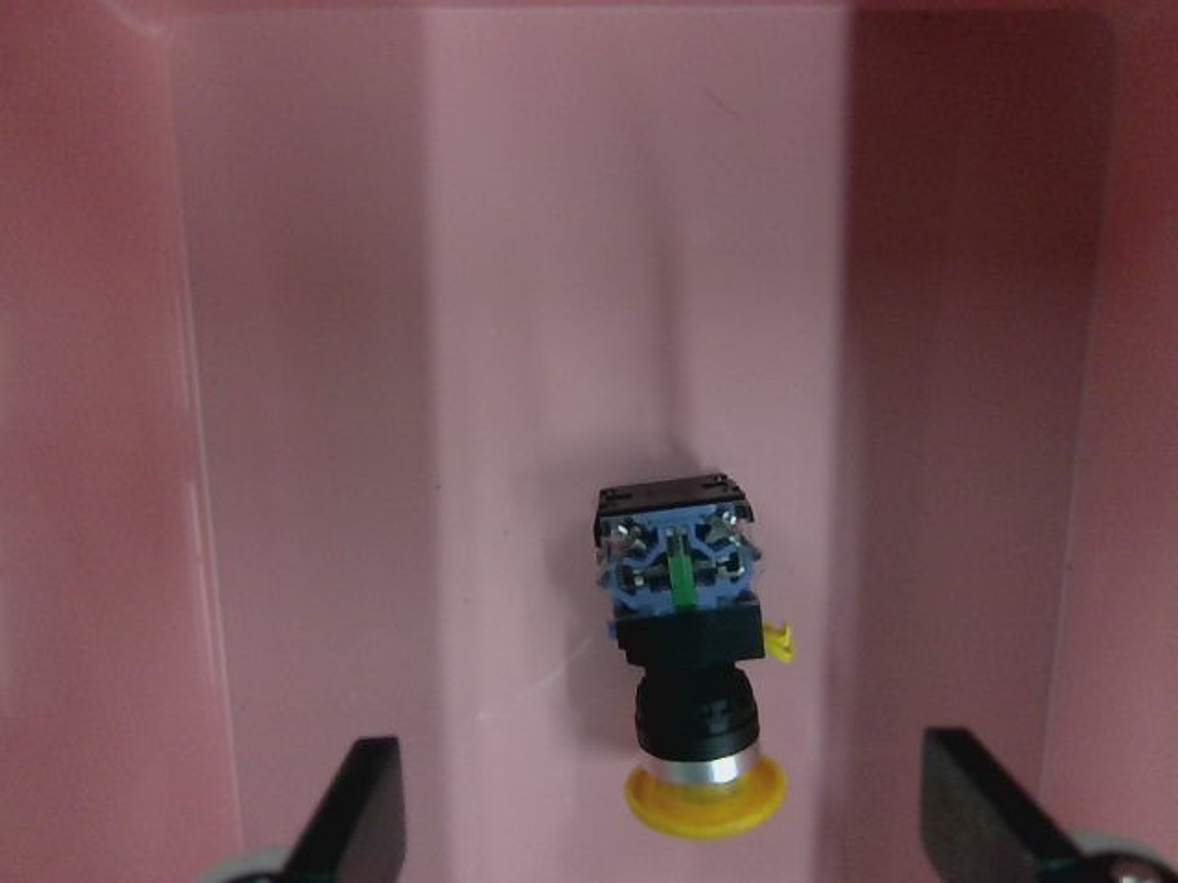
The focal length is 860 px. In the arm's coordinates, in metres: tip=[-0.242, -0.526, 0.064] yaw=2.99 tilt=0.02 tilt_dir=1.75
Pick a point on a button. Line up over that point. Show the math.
Button: at (680, 646)
Spot straight below the gripper: (645, 681)
Gap right in the picture ≈ 0.008 m
Gap up in the picture ≈ 0.009 m
Picture right, in the arm's axes = (cos(yaw), sin(yaw)) = (cos(2.99), sin(2.99)) = (-0.989, 0.151)
Picture up, in the arm's axes = (-sin(yaw), cos(yaw)) = (-0.151, -0.989)
Move = gap right × picture right + gap up × picture up = 0.008 × (-0.989, 0.151) + 0.009 × (-0.151, -0.989) = (-0.009, -0.008) m
Goal = tip + move = (-0.242, -0.526) + (-0.009, -0.008) = (-0.251, -0.534) m
Distance to move = √((-0.009)² + (-0.008)²) = 0.012 m
Lined up already (within 0.02 m)? 0.012 < 0.02, so yes
